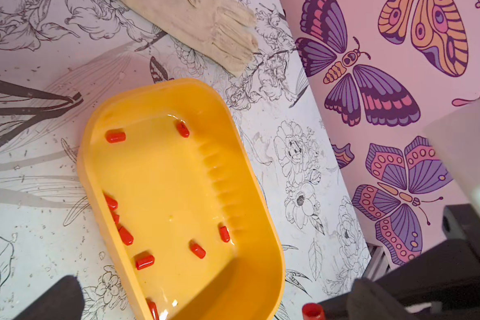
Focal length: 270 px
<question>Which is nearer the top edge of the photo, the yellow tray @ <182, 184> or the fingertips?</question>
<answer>the yellow tray @ <182, 184></answer>
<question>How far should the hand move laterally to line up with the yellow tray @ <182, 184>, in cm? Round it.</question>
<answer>left 4</answer>
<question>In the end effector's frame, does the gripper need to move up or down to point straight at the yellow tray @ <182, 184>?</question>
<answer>down</answer>
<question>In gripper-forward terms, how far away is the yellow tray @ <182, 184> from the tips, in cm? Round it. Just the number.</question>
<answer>20</answer>
